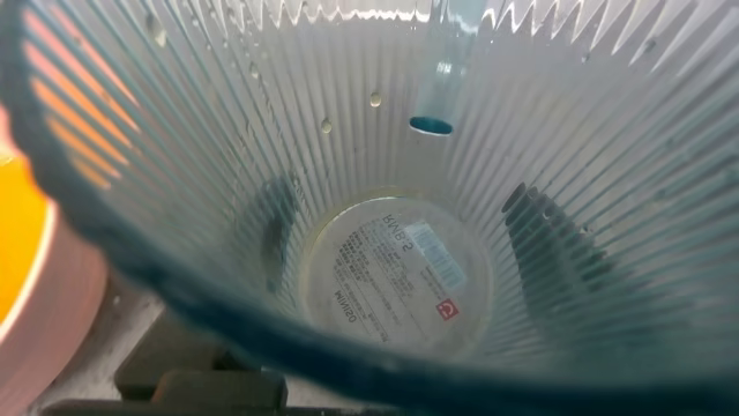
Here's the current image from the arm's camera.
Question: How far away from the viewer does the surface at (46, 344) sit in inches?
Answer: 4.8 inches.

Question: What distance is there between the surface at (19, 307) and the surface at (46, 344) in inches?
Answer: 1.0 inches.

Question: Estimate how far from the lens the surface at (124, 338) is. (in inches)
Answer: 6.7 inches.

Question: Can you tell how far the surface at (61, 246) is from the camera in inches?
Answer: 4.6 inches.

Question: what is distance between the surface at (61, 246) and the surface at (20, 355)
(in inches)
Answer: 1.3 inches.

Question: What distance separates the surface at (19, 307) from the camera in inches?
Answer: 4.1 inches.

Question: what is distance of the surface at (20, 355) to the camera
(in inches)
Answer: 4.3 inches.

